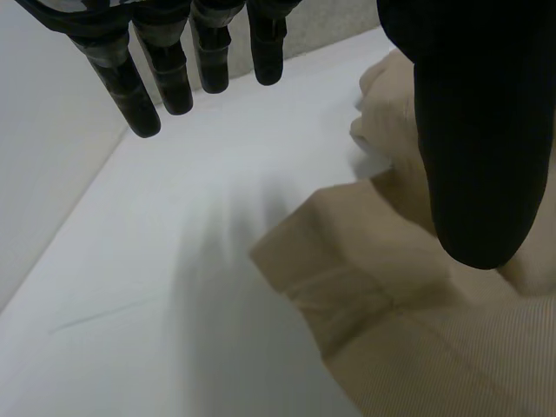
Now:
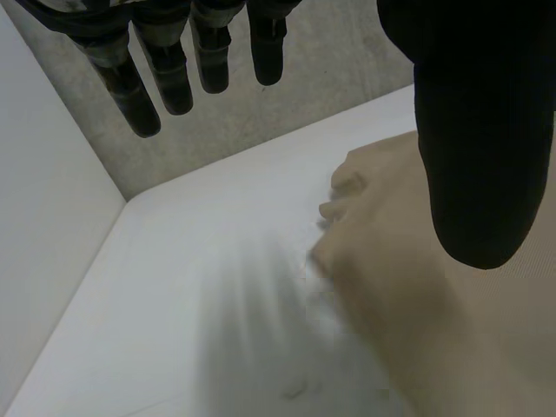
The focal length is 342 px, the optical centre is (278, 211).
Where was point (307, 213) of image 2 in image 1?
[335, 120]
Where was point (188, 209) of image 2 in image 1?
[201, 122]
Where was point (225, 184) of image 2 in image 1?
[242, 98]
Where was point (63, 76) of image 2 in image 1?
out of view
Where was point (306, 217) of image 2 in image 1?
[333, 124]
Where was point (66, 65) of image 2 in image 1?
out of view
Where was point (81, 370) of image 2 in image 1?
[84, 266]
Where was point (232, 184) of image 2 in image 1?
[249, 98]
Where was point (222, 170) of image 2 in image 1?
[239, 86]
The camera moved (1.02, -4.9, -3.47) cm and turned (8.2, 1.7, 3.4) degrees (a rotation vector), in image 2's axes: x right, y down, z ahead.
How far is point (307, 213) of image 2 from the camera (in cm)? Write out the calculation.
Match in image 1: (335, 120)
Lens distortion: small
Without the rotation = (335, 120) rotated by (-8.2, -1.7, -3.4) degrees = (319, 168)
Parallax in y = 168 − 213 = -45 px
Pixels from centre = 168 − 211 = -43 px
Depth = (focal length × move down − pixels from centre × move ahead) ÷ parallax = (342 × (-4.9) − (-43) × (-3.47)) ÷ (-45) = (-1675.8 − 149.21) ÷ (-45) = -1825.01 ÷ (-45) = 40.6 cm
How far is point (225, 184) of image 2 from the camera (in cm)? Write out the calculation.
Match in image 1: (242, 98)
Lens distortion: small
Without the rotation = (242, 98) rotated by (-8.2, -1.7, -3.4) degrees = (228, 152)
Parallax in y = 152 − 184 = -32 px
Pixels from centre = 152 − 211 = -59 px
Depth = (focal length × move down − pixels from centre × move ahead) ÷ parallax = (342 × (-4.9) − (-59) × (-3.47)) ÷ (-32) = (-1675.8 − 204.73) ÷ (-32) = -1880.53 ÷ (-32) = 58.8 cm
